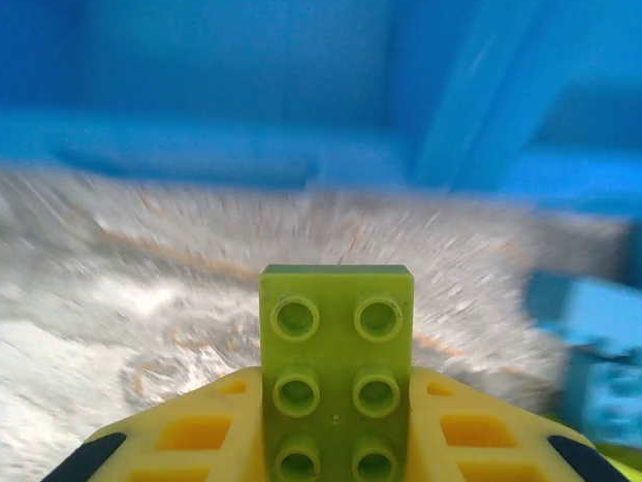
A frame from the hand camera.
> What is the distance between the camera and the lime green lego at (336, 356)? No need to be exact. Don't use digits.
Eighty-three millimetres
> What is the distance between the camera and the surface at (463, 116)? No need to be exact. Don't use digits.
Ninety-four millimetres
> What is the distance between the camera and the surface at (479, 343)? No need to be exact. Don't use digits.
One hundred seventy-two millimetres
> What is the distance between the camera and the surface at (359, 294)? No need to be exact. Don't use digits.
Eighty-two millimetres
